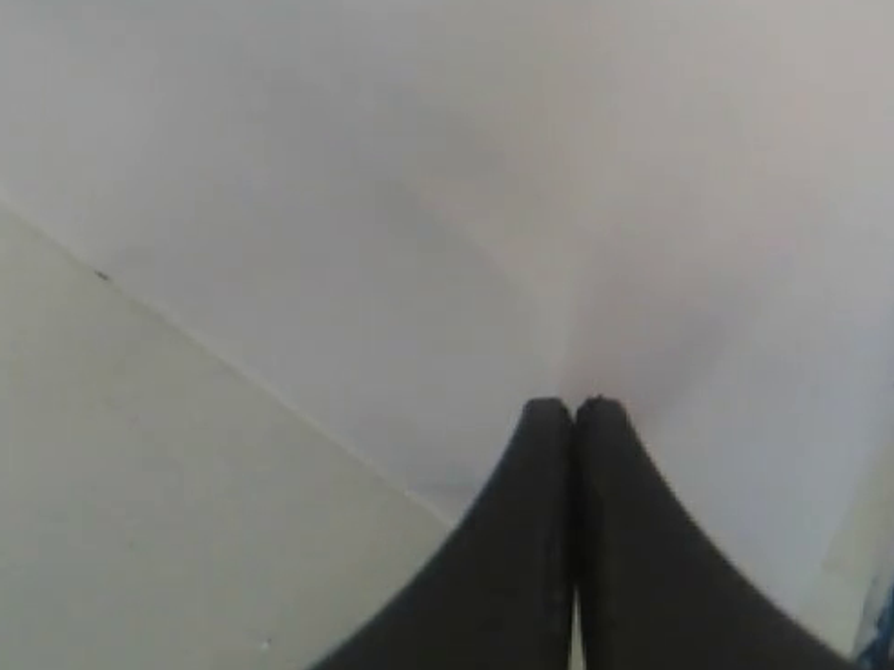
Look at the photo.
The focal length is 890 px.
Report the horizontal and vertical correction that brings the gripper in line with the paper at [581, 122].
Right: 0 cm / up: 4 cm.

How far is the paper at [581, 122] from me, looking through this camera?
Around 14 cm.

